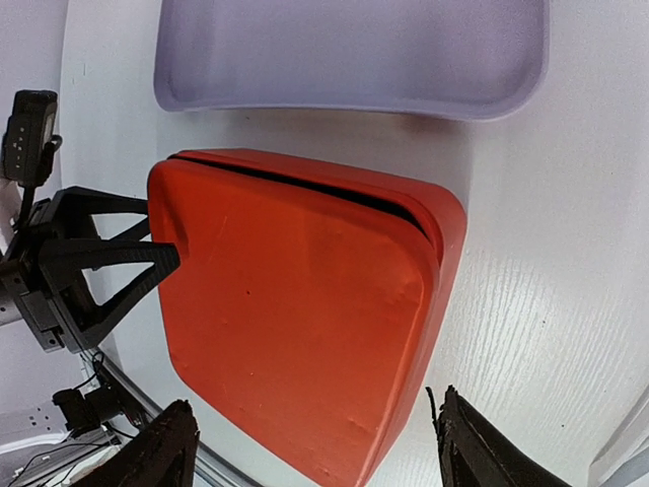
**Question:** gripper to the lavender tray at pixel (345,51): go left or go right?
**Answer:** Right.

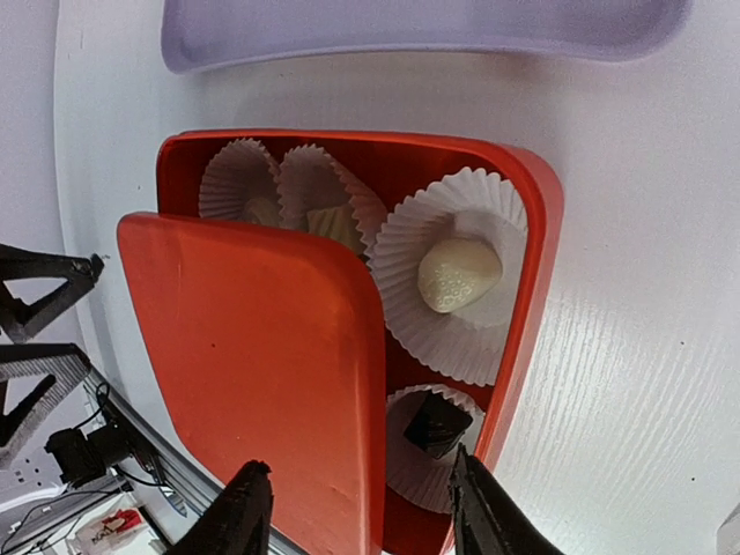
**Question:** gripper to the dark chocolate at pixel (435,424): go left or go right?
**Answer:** Right.

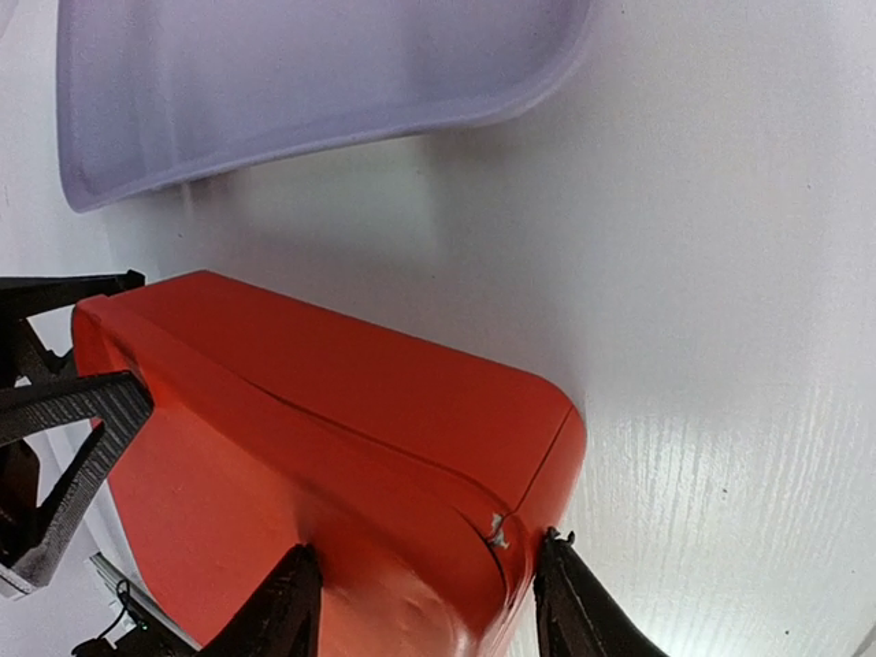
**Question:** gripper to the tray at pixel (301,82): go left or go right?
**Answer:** Left.

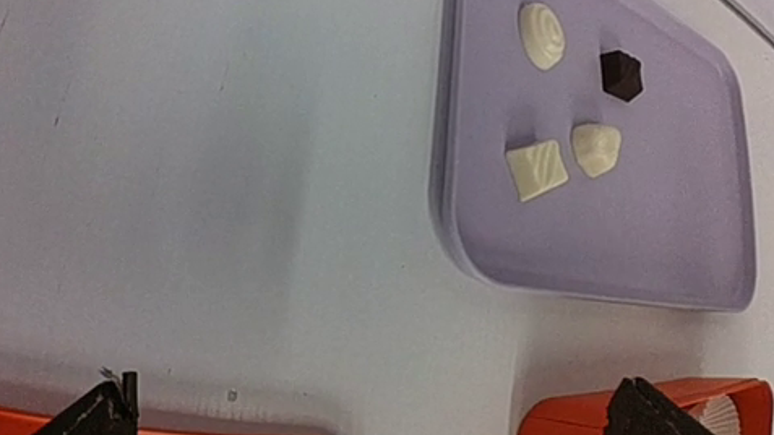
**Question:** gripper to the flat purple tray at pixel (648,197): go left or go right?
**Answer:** Right.

